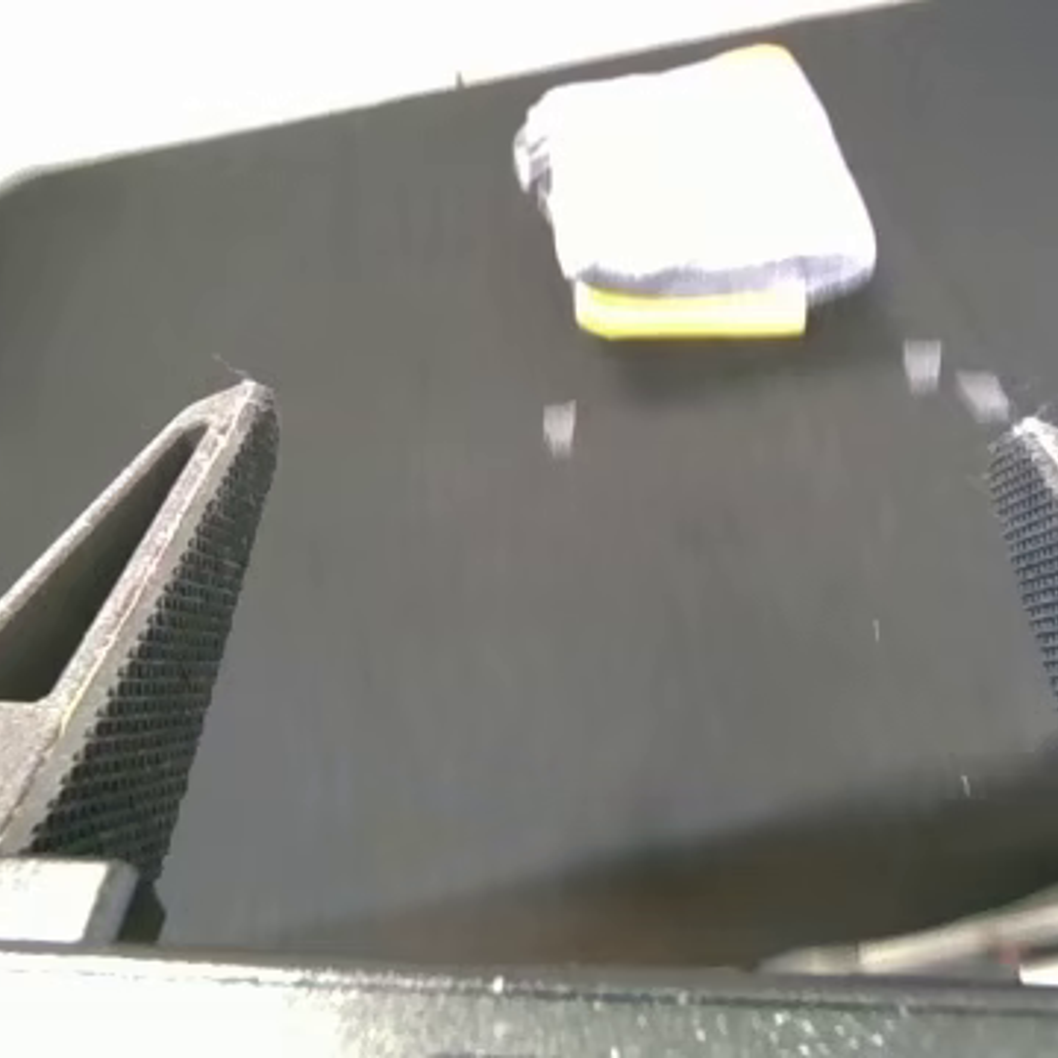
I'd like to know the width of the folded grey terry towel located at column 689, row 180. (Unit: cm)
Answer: Around 18.1 cm
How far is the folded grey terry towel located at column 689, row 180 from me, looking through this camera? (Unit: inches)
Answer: Around 22.3 in
